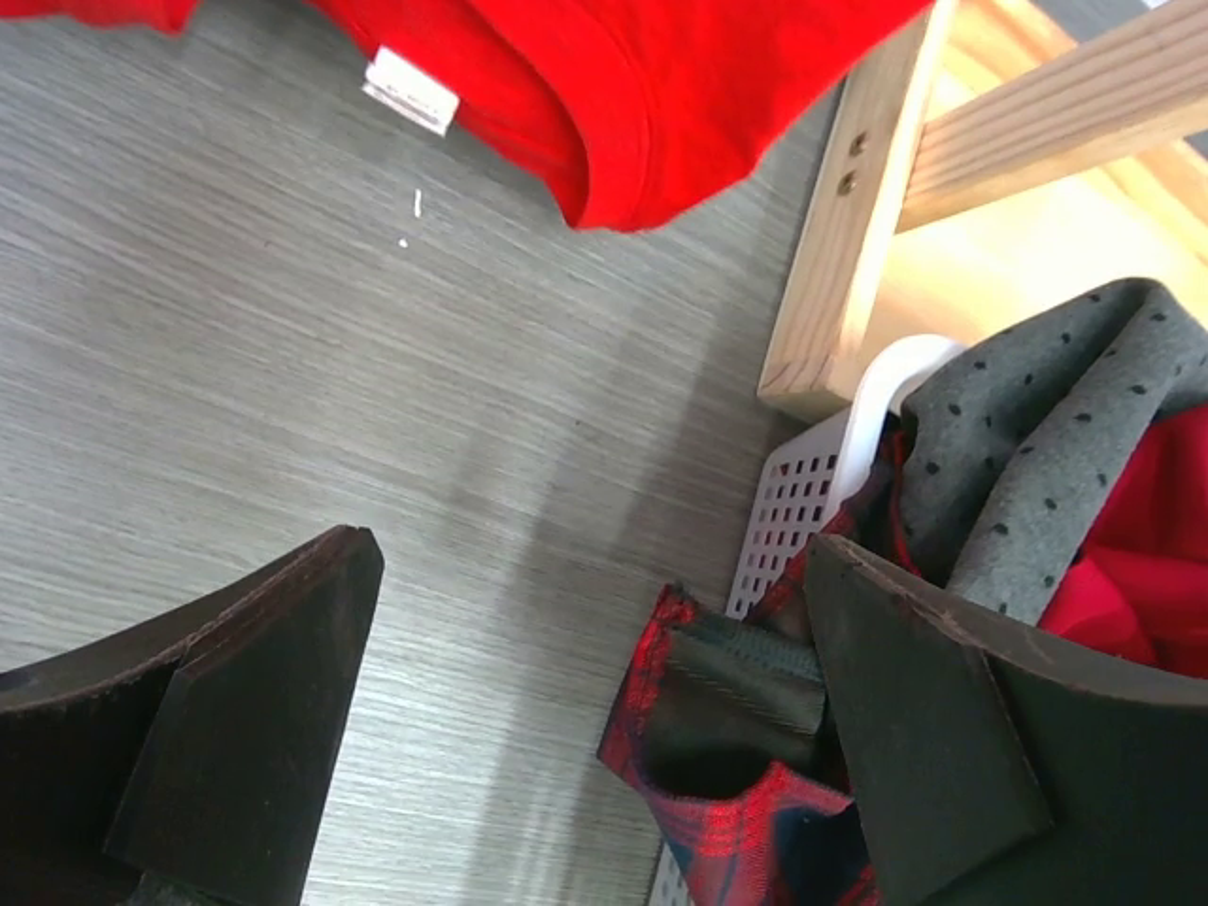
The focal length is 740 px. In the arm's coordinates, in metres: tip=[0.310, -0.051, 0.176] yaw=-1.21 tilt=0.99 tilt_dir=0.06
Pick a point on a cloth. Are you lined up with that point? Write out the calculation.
Cloth: pixel (638, 104)
Where the gripper would land if lowered straight down: (424, 522)
Offset right in the picture ≈ 0.039 m
Offset up in the picture ≈ 0.127 m
Picture right, in the arm's axes = (cos(yaw), sin(yaw)) = (cos(-1.21), sin(-1.21)) = (0.353, -0.936)
Picture up, in the arm's axes = (-sin(yaw), cos(yaw)) = (0.936, 0.353)
Move = offset right · picture right + offset up · picture up = 0.039 · (0.353, -0.936) + 0.127 · (0.936, 0.353) = (0.133, 0.008) m
Target = tip + move = (0.310, -0.051) + (0.133, 0.008) = (0.443, -0.043) m
Distance to move = √(0.133² + 0.008²) = 0.133 m
Lined up (within 0.02 m)? 0.133 ≥ 0.02, so no
